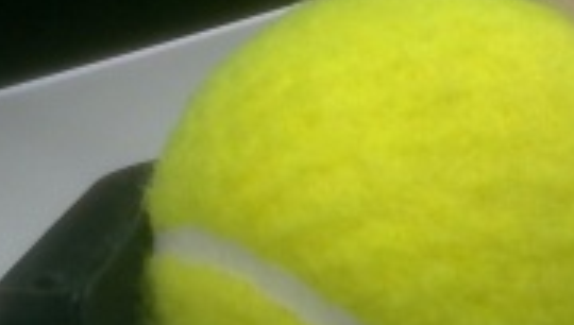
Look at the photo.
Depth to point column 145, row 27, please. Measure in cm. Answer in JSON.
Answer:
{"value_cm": 115}
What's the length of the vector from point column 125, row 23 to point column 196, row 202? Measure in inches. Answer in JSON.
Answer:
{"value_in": 44}
